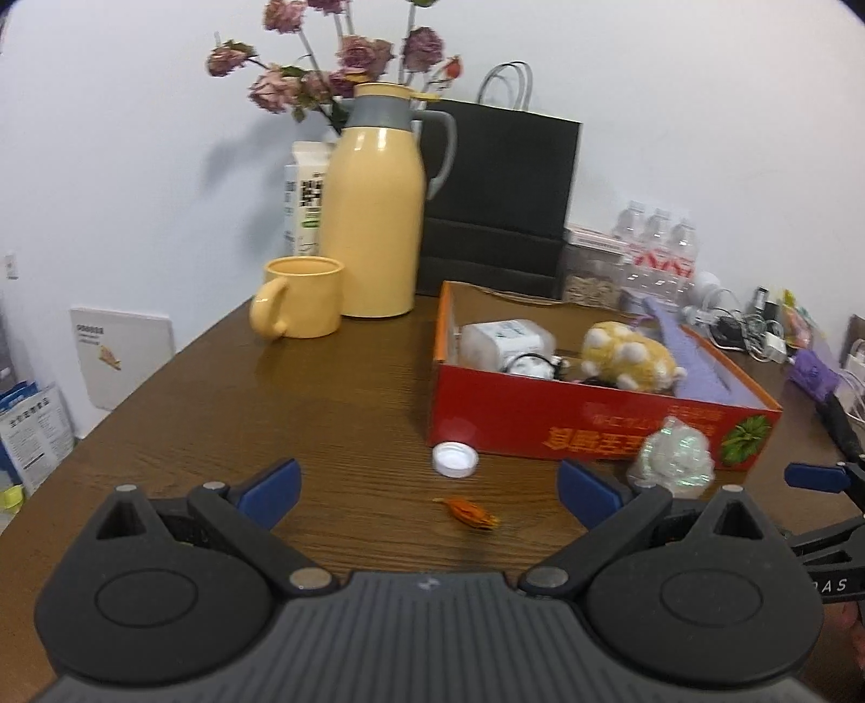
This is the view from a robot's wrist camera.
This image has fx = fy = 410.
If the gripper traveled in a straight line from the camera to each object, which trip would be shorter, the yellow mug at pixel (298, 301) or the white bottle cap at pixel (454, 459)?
The white bottle cap
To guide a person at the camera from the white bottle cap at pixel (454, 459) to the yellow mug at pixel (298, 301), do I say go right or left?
Left
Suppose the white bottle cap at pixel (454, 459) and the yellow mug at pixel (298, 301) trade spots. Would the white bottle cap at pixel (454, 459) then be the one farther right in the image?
No
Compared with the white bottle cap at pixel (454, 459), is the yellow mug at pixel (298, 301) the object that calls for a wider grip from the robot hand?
Yes
